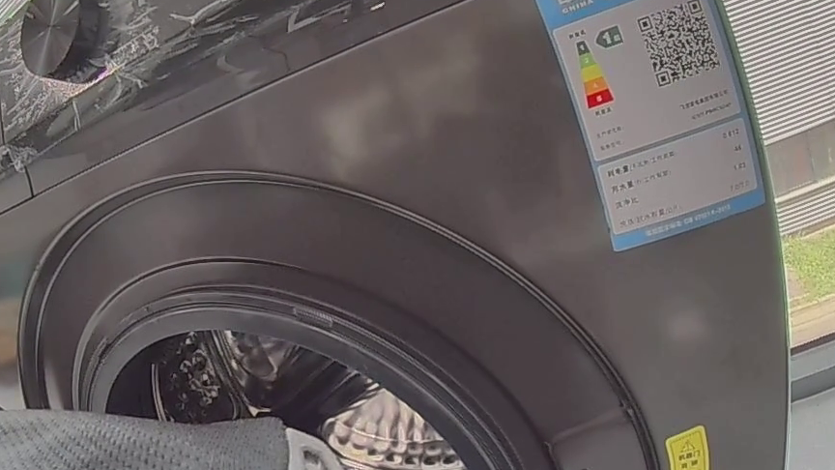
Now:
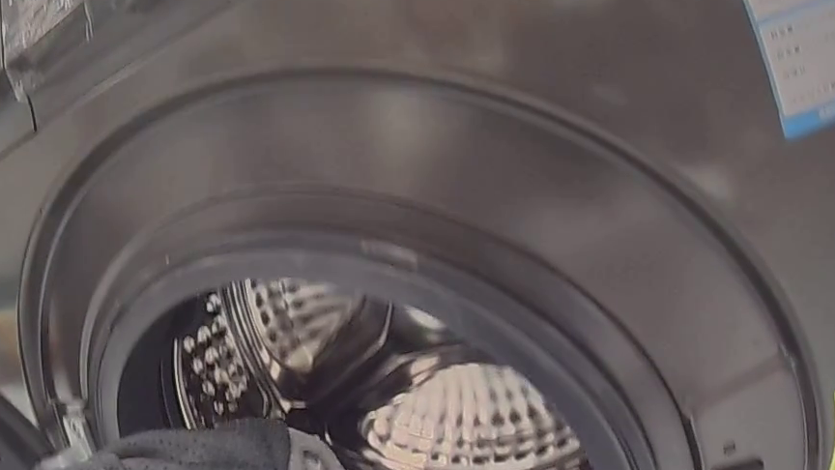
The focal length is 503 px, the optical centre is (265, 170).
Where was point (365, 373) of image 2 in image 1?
[322, 383]
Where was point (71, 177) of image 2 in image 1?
[64, 237]
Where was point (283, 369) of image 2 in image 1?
[251, 378]
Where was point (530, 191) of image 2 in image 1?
[419, 277]
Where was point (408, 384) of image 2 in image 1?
[364, 391]
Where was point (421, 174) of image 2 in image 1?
[339, 259]
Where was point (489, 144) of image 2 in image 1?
[388, 242]
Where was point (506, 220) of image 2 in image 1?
[403, 297]
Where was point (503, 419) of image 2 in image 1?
hidden
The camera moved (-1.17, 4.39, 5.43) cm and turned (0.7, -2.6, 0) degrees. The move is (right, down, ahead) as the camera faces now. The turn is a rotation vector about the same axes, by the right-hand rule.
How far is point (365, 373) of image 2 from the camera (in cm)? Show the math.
Same point in image 1: (322, 383)
Lens distortion: too large to triangulate
Estimated depth ≈ 53.4 cm
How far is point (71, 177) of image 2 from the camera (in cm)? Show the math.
Same point in image 1: (64, 237)
Lens distortion: too large to triangulate
Estimated depth ≈ 26.5 cm
